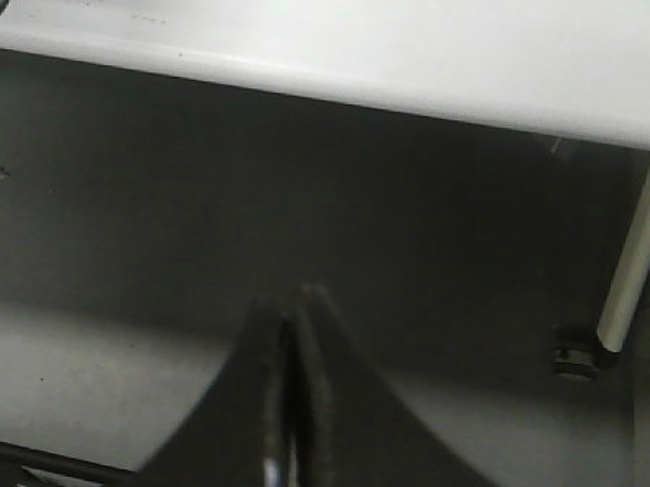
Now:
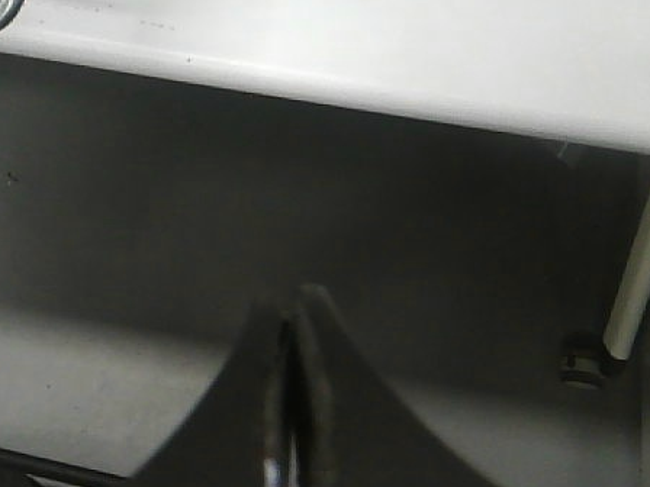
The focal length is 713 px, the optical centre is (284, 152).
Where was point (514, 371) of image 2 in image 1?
[507, 364]
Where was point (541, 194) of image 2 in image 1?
[535, 187]
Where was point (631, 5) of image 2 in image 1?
[626, 0]
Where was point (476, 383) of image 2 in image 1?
[470, 375]
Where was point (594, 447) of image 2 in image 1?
[586, 438]
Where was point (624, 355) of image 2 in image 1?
[617, 348]
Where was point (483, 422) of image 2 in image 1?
[477, 414]
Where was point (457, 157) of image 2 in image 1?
[452, 150]
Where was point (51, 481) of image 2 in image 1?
[46, 473]
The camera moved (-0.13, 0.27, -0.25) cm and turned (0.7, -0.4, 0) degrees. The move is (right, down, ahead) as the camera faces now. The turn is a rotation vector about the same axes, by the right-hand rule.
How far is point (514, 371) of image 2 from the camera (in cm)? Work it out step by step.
In image 1: (507, 364)
Lens distortion: small
Corrected for the turn = (507, 364) rotated by (-0.7, 0.4, 0) degrees = (513, 374)
Disparity in y = 374 - 371 = 3 px, too small to triangulate
Depth: about 102.9 cm
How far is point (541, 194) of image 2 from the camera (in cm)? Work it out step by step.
In image 1: (535, 187)
Lens distortion: small
Corrected for the turn = (535, 187) rotated by (-0.7, 0.4, 0) degrees = (541, 196)
Disparity in y = 196 - 194 = 2 px, too small to triangulate
Depth: about 112.9 cm
